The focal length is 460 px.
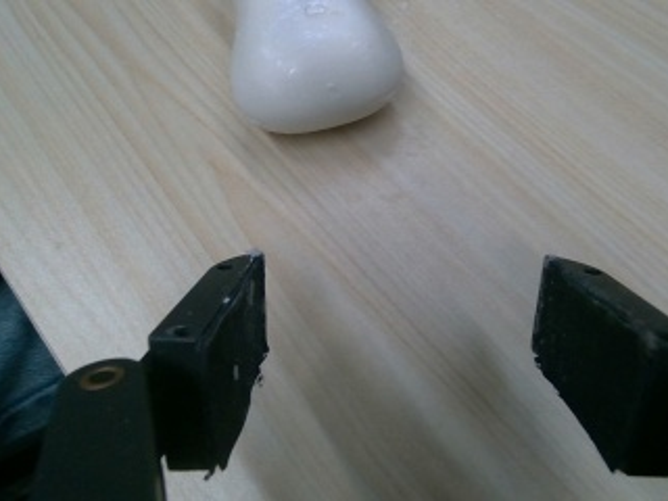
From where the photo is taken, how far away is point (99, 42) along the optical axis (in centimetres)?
16.9

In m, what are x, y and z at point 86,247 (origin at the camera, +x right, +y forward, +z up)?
(-0.075, 0.142, 0.001)

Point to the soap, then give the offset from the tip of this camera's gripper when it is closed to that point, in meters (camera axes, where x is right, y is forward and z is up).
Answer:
[314,59], offset (-0.020, 0.013, 0.059)

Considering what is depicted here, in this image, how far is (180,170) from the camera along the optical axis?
14.9 cm

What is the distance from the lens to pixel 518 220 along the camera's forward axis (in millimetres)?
137

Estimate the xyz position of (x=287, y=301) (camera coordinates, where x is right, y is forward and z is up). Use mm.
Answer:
(-13, 132, -15)

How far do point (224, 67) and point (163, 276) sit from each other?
3.06 inches

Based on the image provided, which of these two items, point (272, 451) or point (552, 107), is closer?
point (272, 451)

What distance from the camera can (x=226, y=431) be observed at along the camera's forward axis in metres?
0.076

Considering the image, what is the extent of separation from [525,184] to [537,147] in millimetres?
15

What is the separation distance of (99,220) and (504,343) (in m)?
0.127

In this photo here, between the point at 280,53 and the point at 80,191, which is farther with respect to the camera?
the point at 80,191

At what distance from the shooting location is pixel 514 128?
148mm

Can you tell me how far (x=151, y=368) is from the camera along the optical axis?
68 millimetres

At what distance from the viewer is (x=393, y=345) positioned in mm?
126

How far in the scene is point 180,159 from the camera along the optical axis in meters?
0.150

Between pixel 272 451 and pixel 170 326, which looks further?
pixel 272 451

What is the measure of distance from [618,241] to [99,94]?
0.584ft
